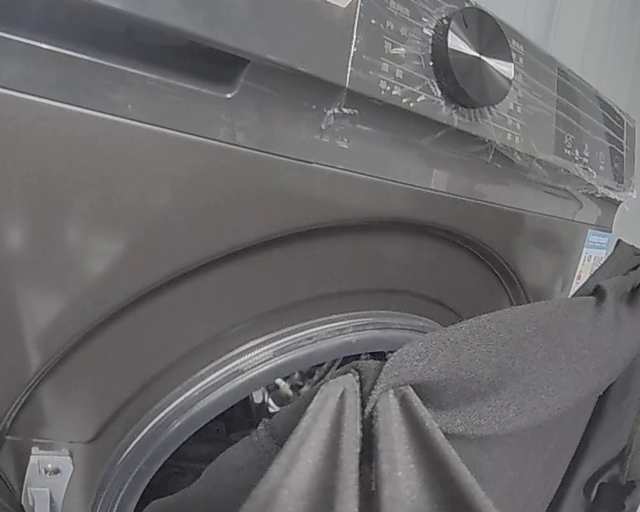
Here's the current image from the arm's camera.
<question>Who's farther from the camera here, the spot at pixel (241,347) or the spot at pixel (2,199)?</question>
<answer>The spot at pixel (241,347) is further away.</answer>
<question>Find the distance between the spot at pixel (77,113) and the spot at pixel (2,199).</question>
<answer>About 46 mm.</answer>
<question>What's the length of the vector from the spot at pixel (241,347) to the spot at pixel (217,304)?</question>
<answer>About 31 mm, straight-line.</answer>
